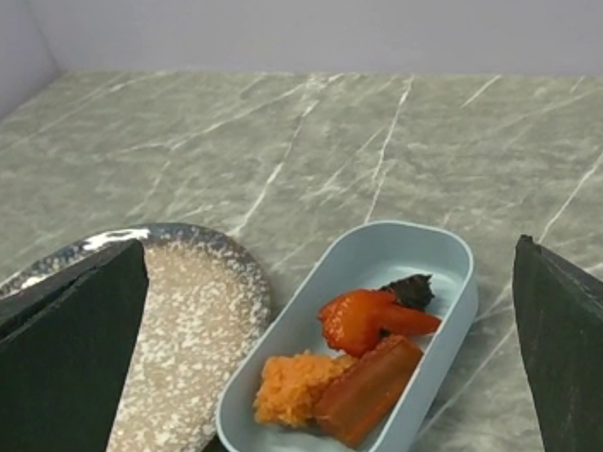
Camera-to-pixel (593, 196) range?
0.488 m
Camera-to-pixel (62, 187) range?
0.718 m
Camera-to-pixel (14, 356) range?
0.097 m
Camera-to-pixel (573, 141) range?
0.542 m
